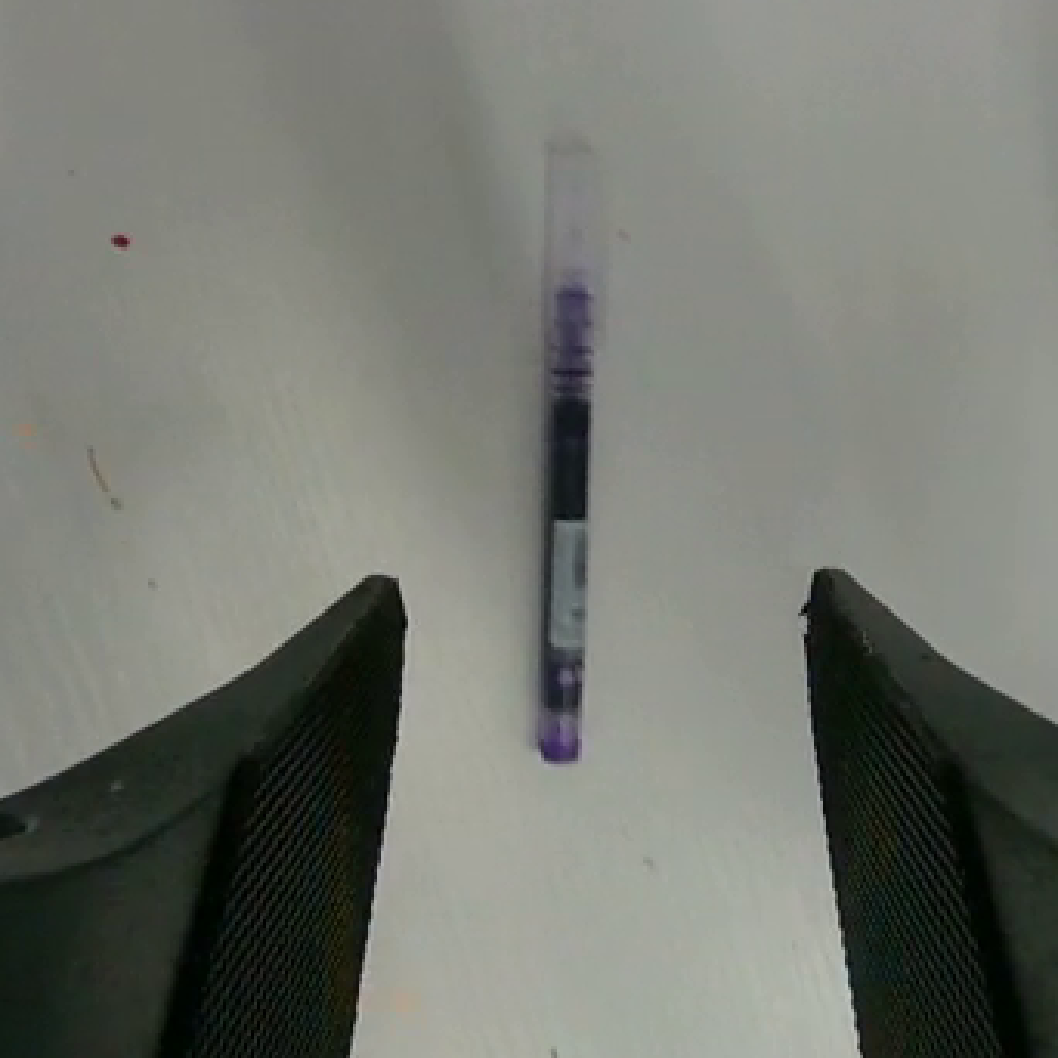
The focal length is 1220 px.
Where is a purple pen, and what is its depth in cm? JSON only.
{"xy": [570, 162], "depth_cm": 27.9}
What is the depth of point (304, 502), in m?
0.253
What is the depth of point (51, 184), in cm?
22.2
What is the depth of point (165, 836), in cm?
7.5
